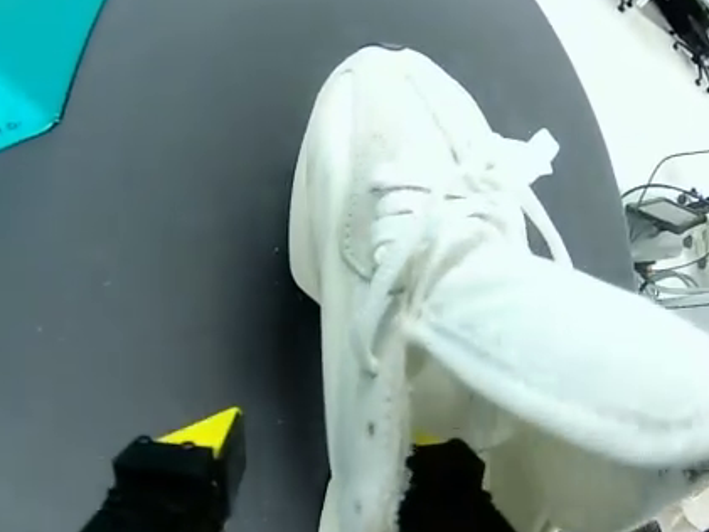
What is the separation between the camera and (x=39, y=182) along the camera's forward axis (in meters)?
0.16

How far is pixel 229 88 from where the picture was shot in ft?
0.60

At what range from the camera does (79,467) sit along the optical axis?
0.442ft

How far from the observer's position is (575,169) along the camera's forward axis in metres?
0.21

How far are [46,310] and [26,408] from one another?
0.223 feet

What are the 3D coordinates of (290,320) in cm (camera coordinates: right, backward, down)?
(-3.1, -16.9, 2.6)

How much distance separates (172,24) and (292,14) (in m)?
0.09

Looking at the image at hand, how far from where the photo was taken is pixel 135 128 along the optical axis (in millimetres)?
172

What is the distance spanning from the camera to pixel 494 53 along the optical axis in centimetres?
22.2

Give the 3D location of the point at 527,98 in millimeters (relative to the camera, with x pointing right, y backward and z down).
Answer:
(132, -218, -122)

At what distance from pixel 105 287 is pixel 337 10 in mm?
237

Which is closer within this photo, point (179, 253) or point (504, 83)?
point (179, 253)

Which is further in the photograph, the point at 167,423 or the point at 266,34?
the point at 266,34

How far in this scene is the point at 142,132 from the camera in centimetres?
17.2

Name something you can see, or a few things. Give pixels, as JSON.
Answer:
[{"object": "folded-out tongue", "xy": [591, 379]}]

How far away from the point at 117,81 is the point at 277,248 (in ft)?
0.54

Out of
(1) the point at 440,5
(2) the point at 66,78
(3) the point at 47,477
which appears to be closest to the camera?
(3) the point at 47,477

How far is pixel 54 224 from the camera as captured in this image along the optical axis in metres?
0.16
